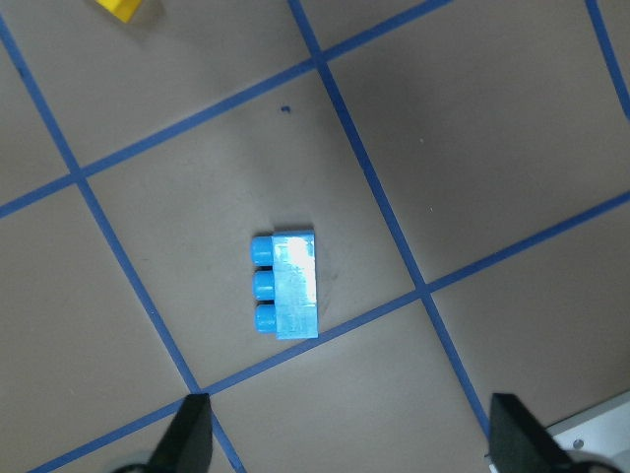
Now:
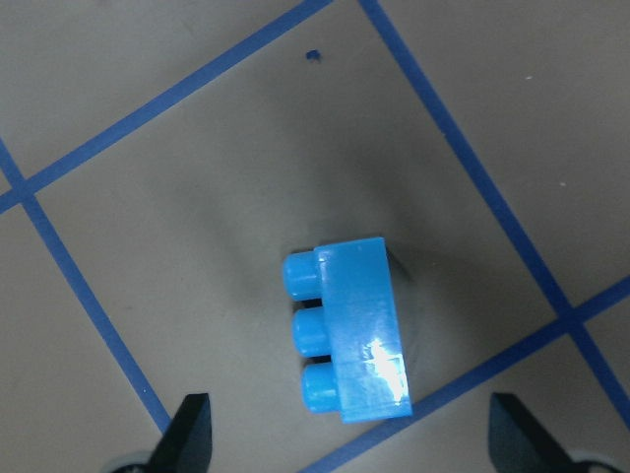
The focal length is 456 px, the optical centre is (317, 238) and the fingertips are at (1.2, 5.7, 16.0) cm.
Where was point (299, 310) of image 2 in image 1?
[258, 271]
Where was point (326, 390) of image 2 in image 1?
[269, 320]
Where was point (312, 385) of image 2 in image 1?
[261, 317]
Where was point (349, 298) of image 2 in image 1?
[289, 267]
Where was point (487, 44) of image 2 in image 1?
[399, 116]
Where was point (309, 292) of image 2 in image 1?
[265, 261]
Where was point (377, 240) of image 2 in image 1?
[310, 235]
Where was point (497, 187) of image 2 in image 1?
[392, 208]
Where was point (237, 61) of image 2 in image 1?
[235, 106]
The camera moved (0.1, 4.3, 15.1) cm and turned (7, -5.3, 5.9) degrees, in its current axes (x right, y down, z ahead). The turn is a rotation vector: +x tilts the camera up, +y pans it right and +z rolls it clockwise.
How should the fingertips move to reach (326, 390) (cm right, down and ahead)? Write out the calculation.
Match in image 1: (269, 320)
Lens distortion: small
Corrected for the turn = (269, 320) rotated by (-7, 5.3, -5.9) degrees = (322, 381)
Parallax in y = 381 - 390 = -9 px, too small to triangulate
Estimated depth ≈ 23.9 cm
Right of the camera = (x - centre x) · depth / focal length = (326 - 317) · 23.9 / 456 = 0.5 cm
Down from the camera = (y - centre y) · depth / focal length = (390 - 238) · 23.9 / 456 = 8.0 cm
Offset = (right, down, depth) - fingertips = (0.5, 8.0, 23.9) - (1.2, 5.7, 16.0) = (-0.7, 2.3, 7.9) cm
Between the fingers? no
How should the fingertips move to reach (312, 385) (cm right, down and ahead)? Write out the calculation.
Match in image 1: (261, 317)
Lens distortion: small
Corrected for the turn = (261, 317) rotated by (-7, 5.3, -5.9) degrees = (314, 379)
Parallax in y = 379 - 385 = -6 px, too small to triangulate
Estimated depth ≈ 24.2 cm
Right of the camera = (x - centre x) · depth / focal length = (312 - 317) · 24.2 / 456 = -0.3 cm
Down from the camera = (y - centre y) · depth / focal length = (385 - 238) · 24.2 / 456 = 7.8 cm
Offset = (right, down, depth) - fingertips = (-0.3, 7.8, 24.2) - (1.2, 5.7, 16.0) = (-1.5, 2.1, 8.2) cm
Between the fingers? no
